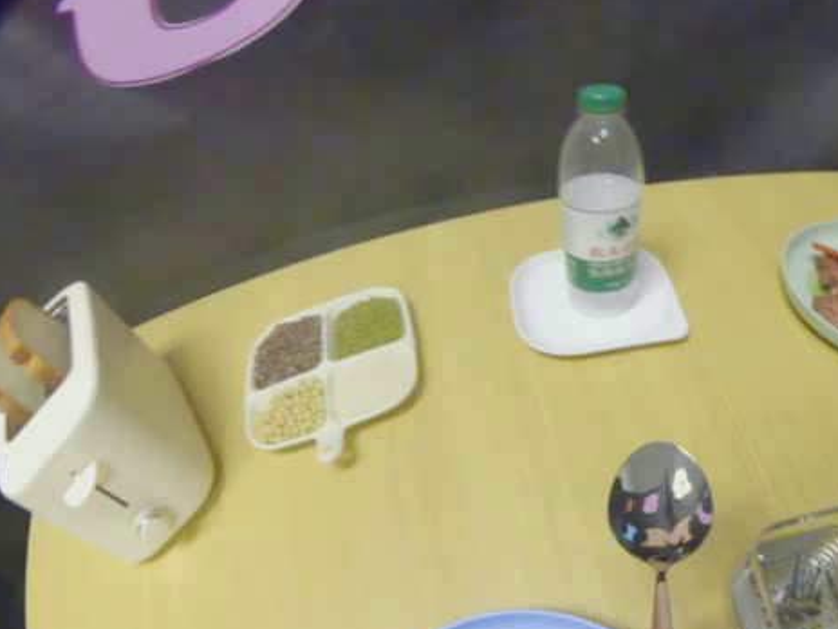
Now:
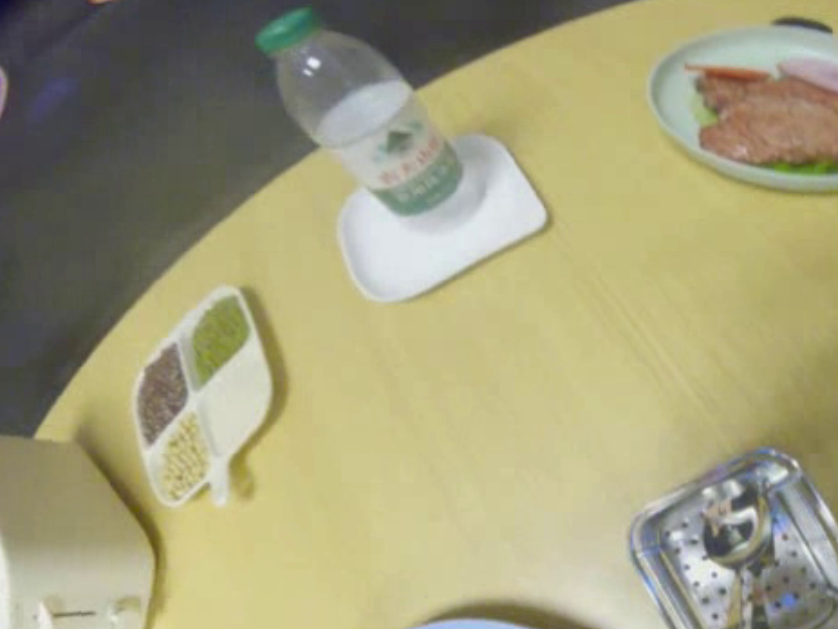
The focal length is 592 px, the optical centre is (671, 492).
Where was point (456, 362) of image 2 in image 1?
[587, 418]
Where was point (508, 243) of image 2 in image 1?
[651, 341]
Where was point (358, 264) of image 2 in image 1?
[522, 313]
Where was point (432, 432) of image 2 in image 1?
[551, 465]
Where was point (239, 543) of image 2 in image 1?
[318, 501]
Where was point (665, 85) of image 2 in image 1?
[794, 255]
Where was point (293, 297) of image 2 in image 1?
[446, 319]
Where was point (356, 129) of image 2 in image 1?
[595, 203]
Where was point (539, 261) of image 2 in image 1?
[672, 362]
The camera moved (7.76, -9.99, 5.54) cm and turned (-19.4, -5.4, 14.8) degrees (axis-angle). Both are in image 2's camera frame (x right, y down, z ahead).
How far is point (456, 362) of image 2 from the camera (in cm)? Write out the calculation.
Match in image 1: (587, 418)
Lens distortion: too large to triangulate
Estimated depth ≈ 34.6 cm
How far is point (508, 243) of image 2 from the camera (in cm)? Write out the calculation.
Match in image 1: (651, 341)
Lens distortion: too large to triangulate
Estimated depth ≈ 34.7 cm
